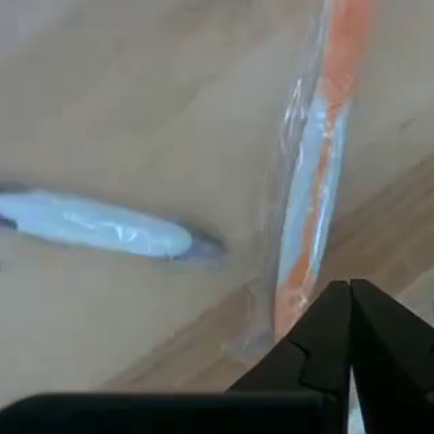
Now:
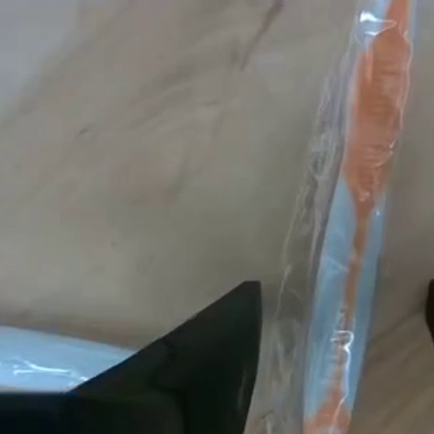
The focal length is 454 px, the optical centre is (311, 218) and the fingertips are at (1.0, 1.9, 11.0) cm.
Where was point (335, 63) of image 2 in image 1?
[319, 3]
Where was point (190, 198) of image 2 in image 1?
[199, 109]
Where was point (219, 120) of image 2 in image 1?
[227, 44]
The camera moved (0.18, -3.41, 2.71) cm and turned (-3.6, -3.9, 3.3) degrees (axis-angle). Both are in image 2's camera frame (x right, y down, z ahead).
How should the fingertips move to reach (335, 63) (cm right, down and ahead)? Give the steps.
Match in image 1: (319, 3)
Lens distortion: small
Corrected for the turn = (319, 3) rotated by (3.6, 3.9, -3.3) degrees = (337, -35)
Parallax in y = -35 − 63 = -98 px
Pixels from centre = -35 − 218 = -253 px
Depth = (focal length × move down − pixels from centre × move ahead) / parallax = (454 × (-3.41) − (-253) × 2.71) / (-98) = (-1548.14 − (-685.63)) / (-98) = -862.51 / (-98) = 8.8 cm
Right of the camera = (x − centre x) × depth / focal length = (335 − 311) × 8.8 / 454 = 0.5 cm
Down from the camera = (y − centre y) × depth / focal length = (63 − 218) × 8.8 / 454 = -3.0 cm
Offset = (right, down, depth) − fingertips = (0.5, -3.0, 8.8) − (1.0, 1.9, 11.0) = (-0.5, -4.9, -2.2) cm
Between the fingers? no
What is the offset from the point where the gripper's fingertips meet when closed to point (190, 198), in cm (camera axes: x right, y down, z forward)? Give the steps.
Match in image 1: (199, 109)
Lens distortion: small
Corrected for the turn = (199, 109) rotated by (3.6, 3.9, -3.3) degrees = (223, 86)
Parallax in y = 86 − 198 = -112 px
Pixels from centre = 86 − 218 = -132 px
Depth = (focal length × move down − pixels from centre × move ahead) / parallax = (454 × (-3.41) − (-132) × 2.71) / (-112) = (-1548.14 − (-357.72)) / (-112) = -1190.42 / (-112) = 10.6 cm
Right of the camera = (x − centre x) × depth / focal length = (190 − 311) × 10.6 / 454 = -2.8 cm
Down from the camera = (y − centre y) × depth / focal length = (198 − 218) × 10.6 / 454 = -0.5 cm
Offset = (right, down, depth) − fingertips = (-2.8, -0.5, 10.6) − (1.0, 1.9, 11.0) = (-3.8, -2.4, -0.4) cm
Between the fingers? no
